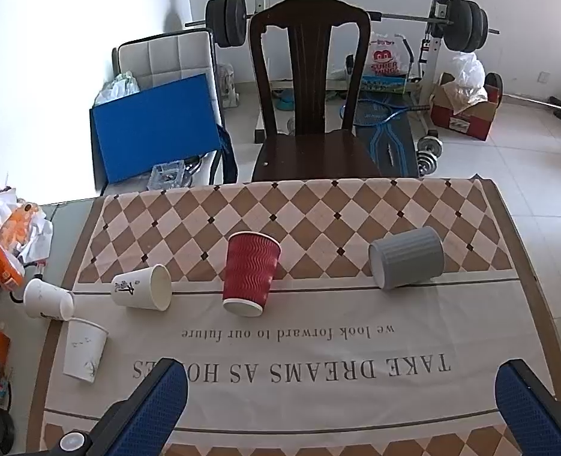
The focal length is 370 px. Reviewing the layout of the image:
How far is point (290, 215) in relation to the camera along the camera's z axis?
2.295ft

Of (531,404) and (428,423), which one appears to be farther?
(428,423)

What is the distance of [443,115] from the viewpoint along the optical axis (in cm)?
201.8

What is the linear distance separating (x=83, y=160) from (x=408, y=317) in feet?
3.734

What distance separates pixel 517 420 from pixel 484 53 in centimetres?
271.6

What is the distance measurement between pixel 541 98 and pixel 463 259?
2.602m

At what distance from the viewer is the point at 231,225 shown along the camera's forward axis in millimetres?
697

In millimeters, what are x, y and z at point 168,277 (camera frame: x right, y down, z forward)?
(-191, 80, 605)

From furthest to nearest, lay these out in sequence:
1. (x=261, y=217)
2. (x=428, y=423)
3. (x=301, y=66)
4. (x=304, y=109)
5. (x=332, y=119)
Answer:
(x=332, y=119) > (x=304, y=109) > (x=301, y=66) > (x=261, y=217) > (x=428, y=423)

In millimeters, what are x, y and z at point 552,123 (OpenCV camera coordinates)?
(2002, -851, 2162)

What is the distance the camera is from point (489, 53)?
206.5 cm

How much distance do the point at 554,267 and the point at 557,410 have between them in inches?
68.80

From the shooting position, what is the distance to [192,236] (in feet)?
2.263

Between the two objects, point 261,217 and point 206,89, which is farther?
point 206,89

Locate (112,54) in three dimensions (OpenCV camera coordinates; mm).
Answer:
(-696, -695, 1261)

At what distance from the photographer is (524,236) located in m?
1.485

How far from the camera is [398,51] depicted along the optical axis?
6.345 feet

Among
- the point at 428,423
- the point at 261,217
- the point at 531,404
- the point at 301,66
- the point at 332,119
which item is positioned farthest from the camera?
the point at 332,119

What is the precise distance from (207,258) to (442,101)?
6.224 feet

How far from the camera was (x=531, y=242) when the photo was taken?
1.459 metres

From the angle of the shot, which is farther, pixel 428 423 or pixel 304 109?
pixel 304 109

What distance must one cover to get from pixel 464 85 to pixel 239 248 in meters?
1.881

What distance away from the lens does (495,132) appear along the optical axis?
6.758ft
